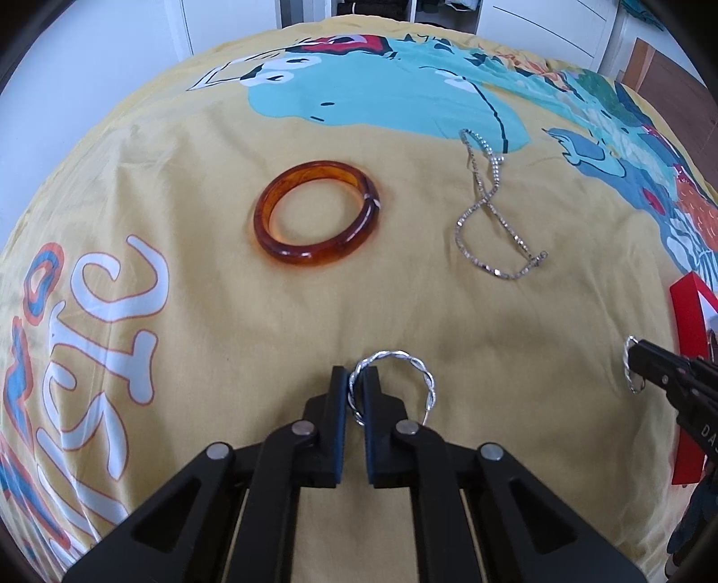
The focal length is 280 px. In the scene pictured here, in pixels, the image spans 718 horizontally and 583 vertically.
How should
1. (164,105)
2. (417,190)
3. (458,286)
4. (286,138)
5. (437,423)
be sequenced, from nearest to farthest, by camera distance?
(437,423)
(458,286)
(417,190)
(286,138)
(164,105)

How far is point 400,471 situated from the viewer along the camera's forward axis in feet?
0.204

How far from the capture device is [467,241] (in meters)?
0.145

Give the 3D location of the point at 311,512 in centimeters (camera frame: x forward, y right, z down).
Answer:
(8.9, -1.8, 8.7)

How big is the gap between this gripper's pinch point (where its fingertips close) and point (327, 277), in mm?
50

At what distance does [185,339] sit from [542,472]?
19.2cm

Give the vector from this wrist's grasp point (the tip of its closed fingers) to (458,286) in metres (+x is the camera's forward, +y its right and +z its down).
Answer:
(0.004, 0.053, -0.043)

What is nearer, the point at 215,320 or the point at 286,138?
the point at 215,320

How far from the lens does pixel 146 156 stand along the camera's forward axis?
177mm

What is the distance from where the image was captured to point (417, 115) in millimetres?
204

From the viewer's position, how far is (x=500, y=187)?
0.545 ft

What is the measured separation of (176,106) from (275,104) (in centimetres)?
16.7

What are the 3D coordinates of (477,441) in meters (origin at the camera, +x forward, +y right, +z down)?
(0.104, 0.055, 0.063)

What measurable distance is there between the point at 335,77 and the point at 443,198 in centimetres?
23.6

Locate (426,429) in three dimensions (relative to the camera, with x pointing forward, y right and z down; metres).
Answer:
(0.074, 0.021, 0.038)

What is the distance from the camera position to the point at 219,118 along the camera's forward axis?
0.665 feet

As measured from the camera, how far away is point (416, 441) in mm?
69

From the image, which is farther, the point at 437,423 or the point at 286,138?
the point at 286,138

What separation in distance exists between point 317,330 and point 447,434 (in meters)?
0.076

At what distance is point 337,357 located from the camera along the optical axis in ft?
0.398

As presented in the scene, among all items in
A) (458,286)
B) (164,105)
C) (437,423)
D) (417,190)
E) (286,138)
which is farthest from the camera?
(164,105)

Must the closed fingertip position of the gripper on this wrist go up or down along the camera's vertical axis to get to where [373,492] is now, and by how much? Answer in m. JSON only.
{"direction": "down", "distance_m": 0.045}

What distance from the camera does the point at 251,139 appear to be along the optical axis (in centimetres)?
18.3

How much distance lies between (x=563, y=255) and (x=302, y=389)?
18.1 centimetres

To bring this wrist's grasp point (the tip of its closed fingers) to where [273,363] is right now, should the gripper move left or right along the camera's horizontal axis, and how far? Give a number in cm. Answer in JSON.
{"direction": "left", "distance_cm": 3.7}

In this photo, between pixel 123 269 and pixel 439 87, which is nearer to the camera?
pixel 123 269

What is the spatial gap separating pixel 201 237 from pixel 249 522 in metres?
0.151
